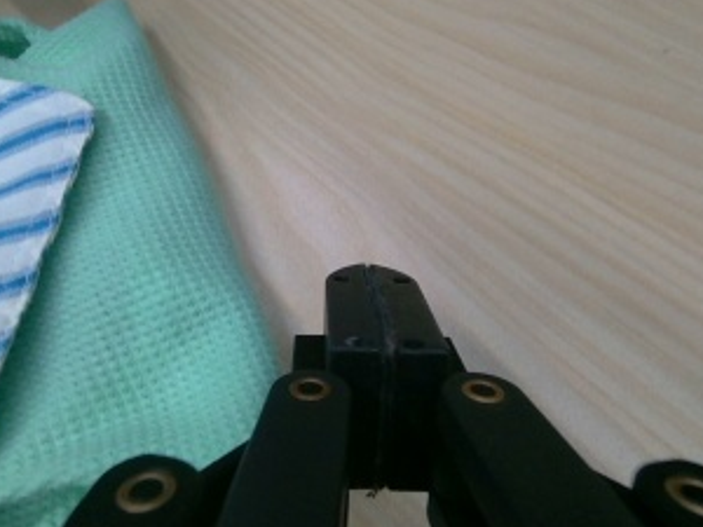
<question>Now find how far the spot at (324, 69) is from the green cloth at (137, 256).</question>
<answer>That's roughly 9.5 centimetres.</answer>
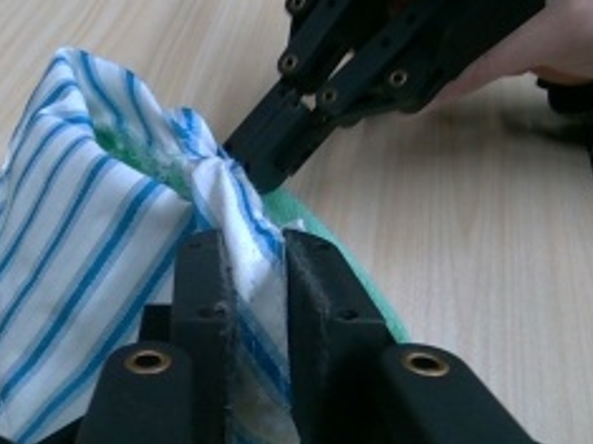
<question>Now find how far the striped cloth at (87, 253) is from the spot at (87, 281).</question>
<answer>That's roughly 0.7 centimetres.</answer>
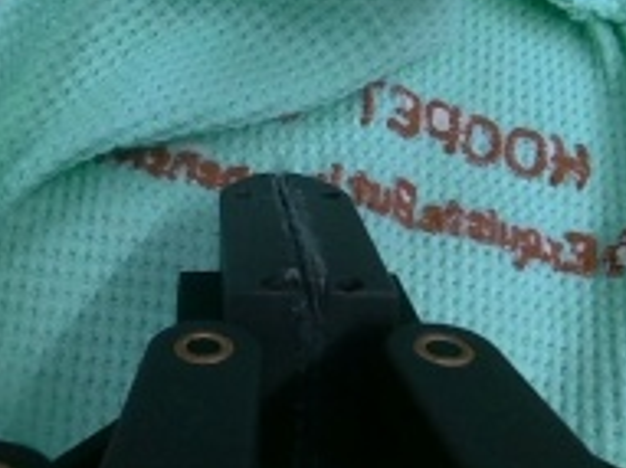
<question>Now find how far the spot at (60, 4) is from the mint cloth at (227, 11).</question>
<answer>That's roughly 3.4 centimetres.</answer>
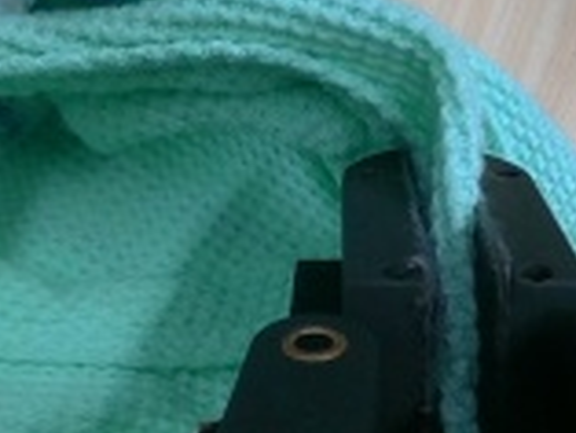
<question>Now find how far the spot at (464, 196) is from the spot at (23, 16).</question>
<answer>That's roughly 5.8 centimetres.</answer>
